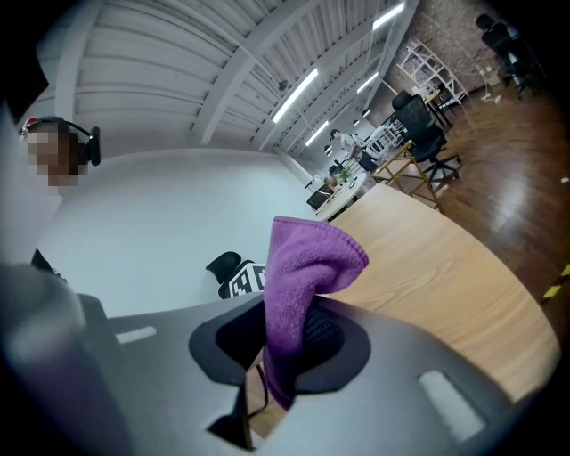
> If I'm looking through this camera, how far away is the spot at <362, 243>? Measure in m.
0.666
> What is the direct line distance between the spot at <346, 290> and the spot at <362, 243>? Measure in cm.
28.5
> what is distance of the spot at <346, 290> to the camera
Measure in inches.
20.3
